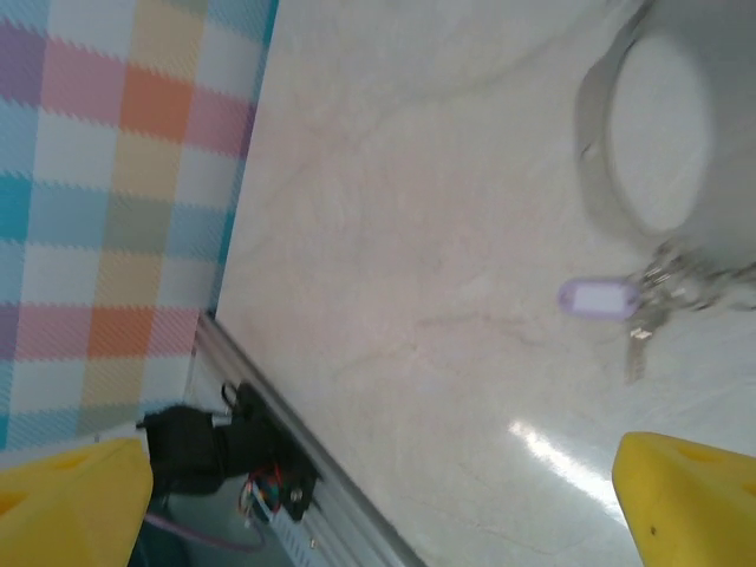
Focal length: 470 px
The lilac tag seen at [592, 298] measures 2.3 cm across.
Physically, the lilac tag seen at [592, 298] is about 4.6 cm in length.
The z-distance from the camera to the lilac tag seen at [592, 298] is 27.5 cm.
